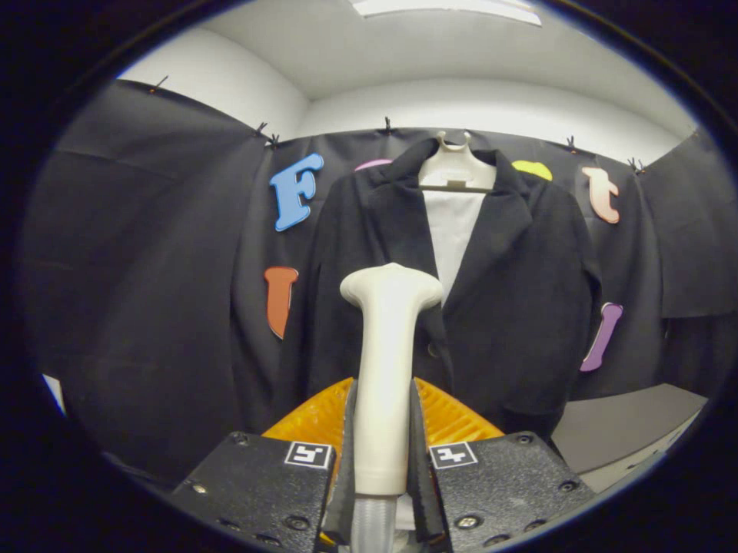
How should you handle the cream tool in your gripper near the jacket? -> Grip it firmly and move it gently.
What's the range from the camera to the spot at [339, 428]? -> That's 8.3 cm.
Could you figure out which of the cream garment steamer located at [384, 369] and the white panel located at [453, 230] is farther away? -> Farther: the white panel
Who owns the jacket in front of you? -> I can't tell from the photo.
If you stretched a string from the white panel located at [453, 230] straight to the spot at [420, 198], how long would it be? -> Roughly 6.5 cm.
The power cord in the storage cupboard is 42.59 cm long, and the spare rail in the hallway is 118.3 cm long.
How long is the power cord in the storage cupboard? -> The power cord in the storage cupboard is 42.59 cm long.
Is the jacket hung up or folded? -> Hung up on a hanger.
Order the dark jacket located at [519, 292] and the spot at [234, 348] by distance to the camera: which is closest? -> The dark jacket located at [519, 292] is closer to the camera.
